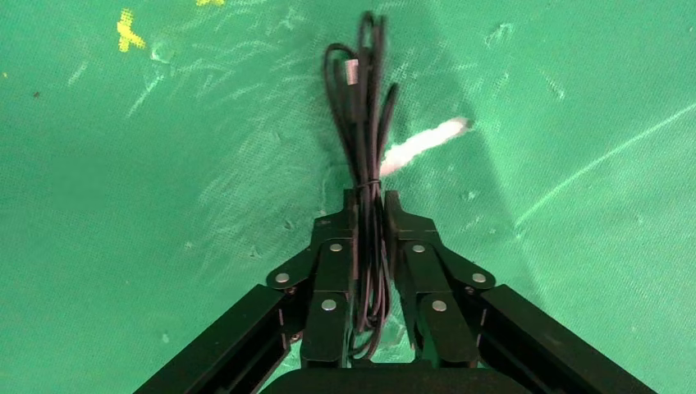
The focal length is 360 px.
What distance separates the spot at pixel (129,265) from the camera? No need to be exact. Spell it out.
Seventeen centimetres.

What's the camera's distance to the spot at pixel (118,195)? No need to be exact. Spell it out.
Seventeen centimetres.

From the camera, how far is the spot at pixel (679,258)? No need to be exact. Spell it out.
Nineteen centimetres.

In terms of distance from the camera, does the spot at pixel (643,295) exceed the spot at pixel (131,66)?
Yes.

Report the point-to-point distance between the spot at pixel (118,359) and the spot at pixel (205,149). No need to be exact. Spell it out.
Eleven centimetres.

Please report the distance between the lens and the spot at pixel (118,359). No need to be exact. Spell it out.
Seventeen centimetres.

